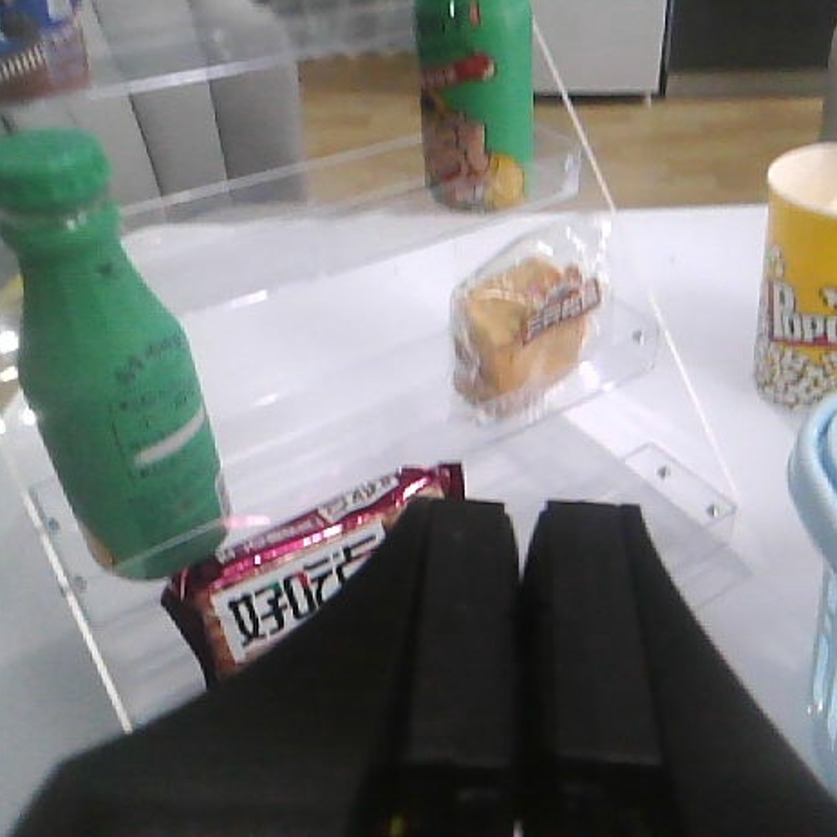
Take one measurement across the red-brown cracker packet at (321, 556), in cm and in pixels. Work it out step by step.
Actual size ≈ 14.2 cm
Opposite edges: (182, 636), (462, 476)
Apparent size = sqrt((462 - 182)^2 + (636 - 476)^2) = 322 px
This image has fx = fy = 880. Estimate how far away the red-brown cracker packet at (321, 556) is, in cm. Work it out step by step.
Distance = focal length * actual size / apparent size = 880 * 14.2 / 322 = 38.8 cm
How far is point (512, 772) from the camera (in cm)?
7.1
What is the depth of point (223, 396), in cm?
69.6
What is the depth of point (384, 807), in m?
0.068
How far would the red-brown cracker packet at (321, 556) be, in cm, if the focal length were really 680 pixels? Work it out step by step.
Distance = focal length * actual size / apparent size = 680 * 14.2 / 322 = 30.0 cm
